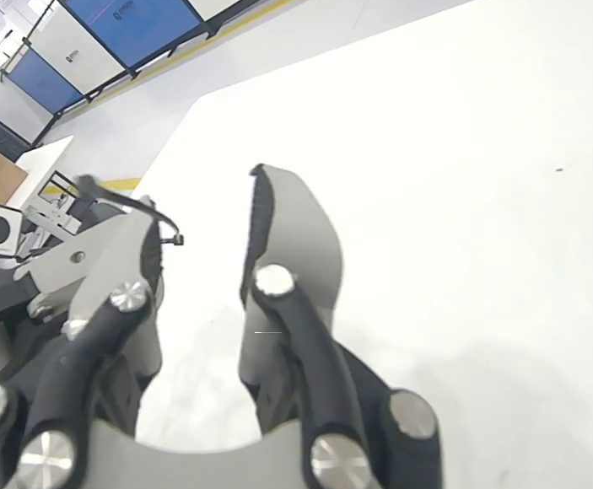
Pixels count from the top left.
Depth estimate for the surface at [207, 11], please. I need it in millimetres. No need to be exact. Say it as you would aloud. two thousand six hundred sixteen millimetres
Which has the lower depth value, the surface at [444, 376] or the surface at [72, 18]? the surface at [444, 376]
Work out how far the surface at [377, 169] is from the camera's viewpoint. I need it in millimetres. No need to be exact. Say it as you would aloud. three hundred fifty-three millimetres
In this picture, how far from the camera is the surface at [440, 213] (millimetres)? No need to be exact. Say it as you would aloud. three hundred one millimetres
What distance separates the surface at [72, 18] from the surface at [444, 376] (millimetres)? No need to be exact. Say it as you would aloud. four thousand four millimetres
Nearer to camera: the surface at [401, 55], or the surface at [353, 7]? the surface at [401, 55]
